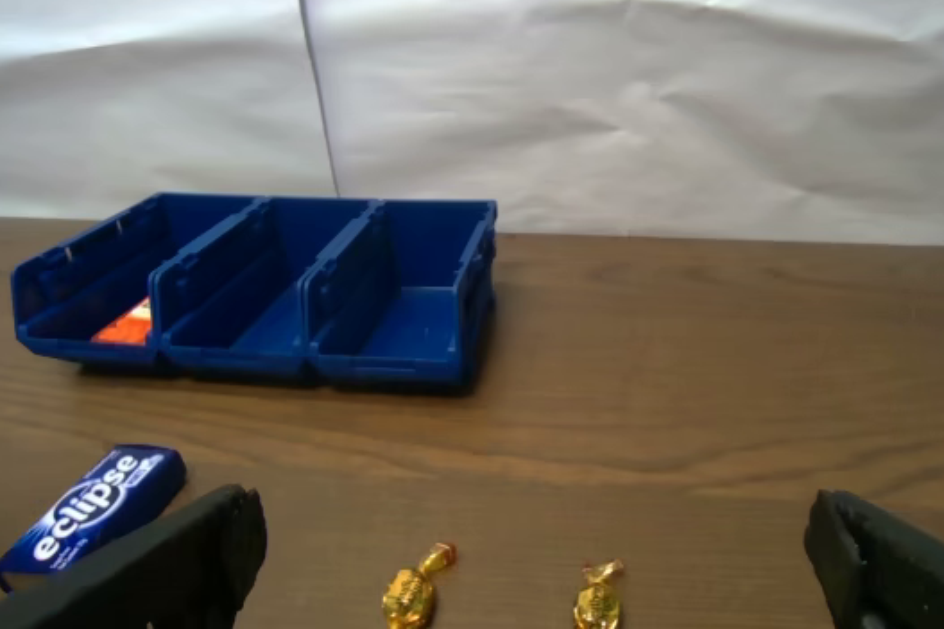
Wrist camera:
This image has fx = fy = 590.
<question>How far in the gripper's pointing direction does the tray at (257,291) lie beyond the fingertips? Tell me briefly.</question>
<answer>About 12.9 in.</answer>
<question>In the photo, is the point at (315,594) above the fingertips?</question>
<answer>No.</answer>
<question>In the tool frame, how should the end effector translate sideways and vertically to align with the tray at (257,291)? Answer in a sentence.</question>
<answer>The gripper should go 8.9 in left and 5.0 in down.</answer>
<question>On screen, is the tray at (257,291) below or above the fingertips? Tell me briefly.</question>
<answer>The tray at (257,291) appears above the fingertips in the frame.</answer>
